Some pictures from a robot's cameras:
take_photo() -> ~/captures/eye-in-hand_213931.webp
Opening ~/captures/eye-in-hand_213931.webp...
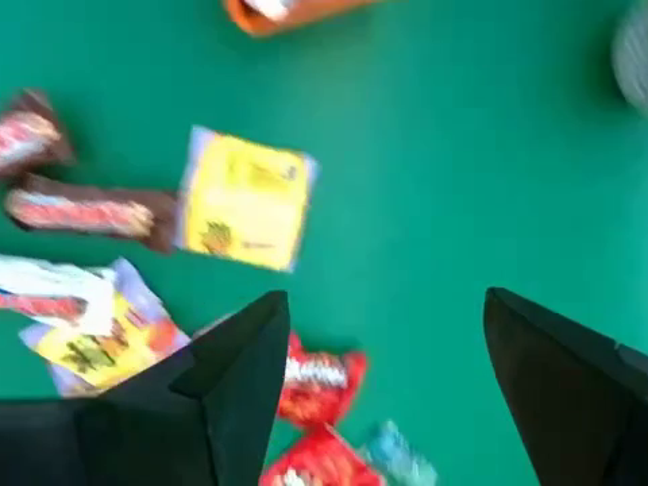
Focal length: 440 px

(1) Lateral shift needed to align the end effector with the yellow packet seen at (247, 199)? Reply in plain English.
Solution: Looks like 7.3 centimeters left.
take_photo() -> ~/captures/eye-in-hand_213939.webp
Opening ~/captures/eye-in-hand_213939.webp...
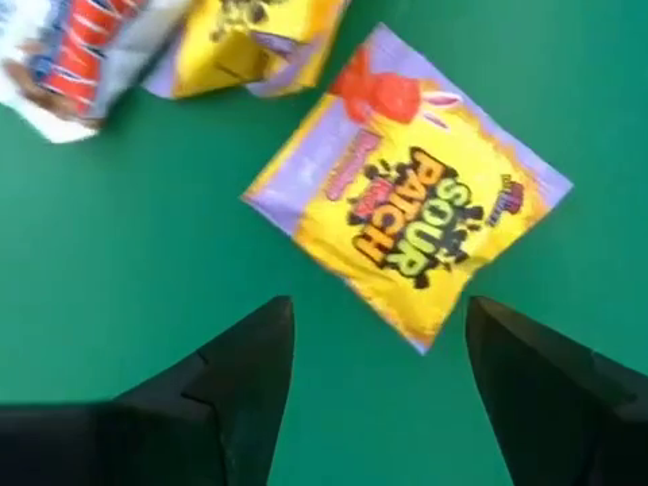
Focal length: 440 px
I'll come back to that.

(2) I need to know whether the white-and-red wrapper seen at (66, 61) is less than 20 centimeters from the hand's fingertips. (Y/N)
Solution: Y
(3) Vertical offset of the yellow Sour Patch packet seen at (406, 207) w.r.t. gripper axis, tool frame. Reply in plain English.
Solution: Approximately 1.8 centimeters up.
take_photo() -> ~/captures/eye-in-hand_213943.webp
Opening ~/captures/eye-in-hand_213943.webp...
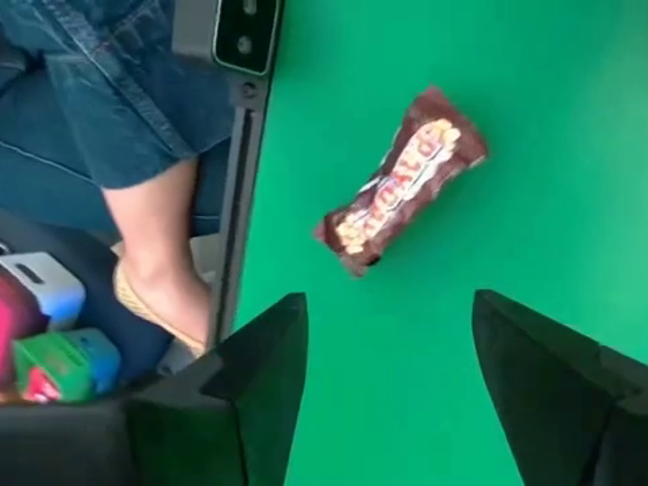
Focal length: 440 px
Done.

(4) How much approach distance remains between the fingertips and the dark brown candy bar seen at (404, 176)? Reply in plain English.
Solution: It's 10.5 centimeters.
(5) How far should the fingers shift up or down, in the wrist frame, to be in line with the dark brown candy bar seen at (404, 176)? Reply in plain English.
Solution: Shift 1.2 centimeters up to line up.
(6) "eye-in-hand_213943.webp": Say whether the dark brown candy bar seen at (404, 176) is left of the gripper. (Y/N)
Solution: N
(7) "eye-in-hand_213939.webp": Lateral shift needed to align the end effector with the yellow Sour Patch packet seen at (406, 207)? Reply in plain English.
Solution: 0.9 centimeters right.
